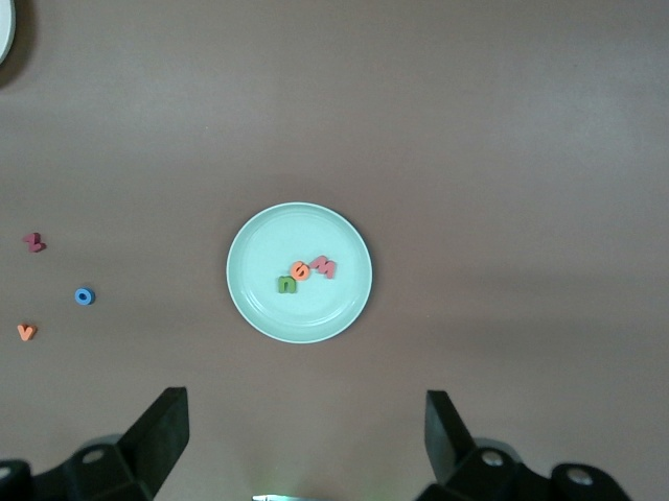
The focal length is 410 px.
(1) distance from camera to the surface at <141, 399>?
Solution: The depth at the surface at <141, 399> is 632 millimetres.
(2) Tell me: the surface at <484, 483> or the surface at <401, 431>, which is nearer the camera?
Solution: For the surface at <484, 483> versus the surface at <401, 431>, closer to the camera is the surface at <484, 483>.
(3) Between the surface at <283, 54> and the surface at <520, 404>, which is nearer the lens?
Solution: Comparing the surface at <520, 404> and the surface at <283, 54>, the smaller distance from the camera belongs to the surface at <283, 54>.
(4) Quick check: how far is the surface at <414, 451> from the surface at <401, 431>?
Solution: Straight-line distance, the surface at <414, 451> to the surface at <401, 431>: 40 millimetres.
(5) Let me know the depth of the surface at <274, 143>.
Solution: Looking through the camera, the surface at <274, 143> is about 543 millimetres away.
